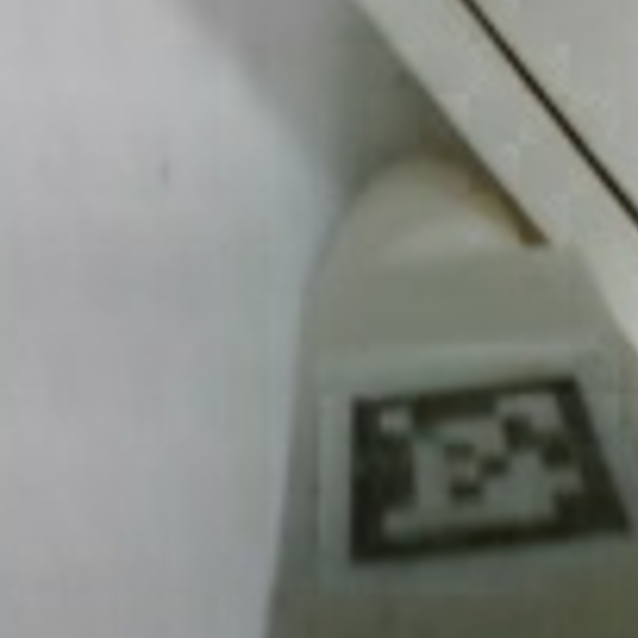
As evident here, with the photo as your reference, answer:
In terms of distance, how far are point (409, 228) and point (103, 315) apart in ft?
0.151

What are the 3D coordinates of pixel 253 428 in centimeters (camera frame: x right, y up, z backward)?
(-0.9, -0.9, -14.1)

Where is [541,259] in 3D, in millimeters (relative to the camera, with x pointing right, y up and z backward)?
(24, 4, -107)

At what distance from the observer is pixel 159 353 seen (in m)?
0.140

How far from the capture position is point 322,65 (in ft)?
0.439

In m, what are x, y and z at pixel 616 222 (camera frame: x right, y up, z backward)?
(0.034, 0.006, -0.111)

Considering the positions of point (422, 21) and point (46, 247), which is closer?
point (422, 21)

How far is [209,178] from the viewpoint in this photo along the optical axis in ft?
0.446

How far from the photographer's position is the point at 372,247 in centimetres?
11.7

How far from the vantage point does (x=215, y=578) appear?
0.144 meters

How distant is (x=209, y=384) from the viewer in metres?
0.140

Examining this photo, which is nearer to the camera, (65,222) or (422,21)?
(422,21)

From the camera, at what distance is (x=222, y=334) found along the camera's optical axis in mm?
139

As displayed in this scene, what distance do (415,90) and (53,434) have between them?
5.7 cm

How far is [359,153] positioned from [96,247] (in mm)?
36

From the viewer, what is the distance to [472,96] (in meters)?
0.109

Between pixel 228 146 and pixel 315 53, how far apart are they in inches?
0.54

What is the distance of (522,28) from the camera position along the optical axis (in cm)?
10.8
